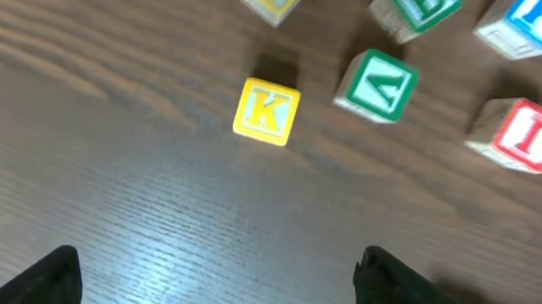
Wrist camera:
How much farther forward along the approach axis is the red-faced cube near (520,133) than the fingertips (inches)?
Approximately 4.8 in.
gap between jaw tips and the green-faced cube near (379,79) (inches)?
Approximately 6.5 in.
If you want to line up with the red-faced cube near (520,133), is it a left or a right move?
Right.
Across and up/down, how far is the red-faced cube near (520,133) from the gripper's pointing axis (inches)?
Right 6.2 in; down 1.2 in.
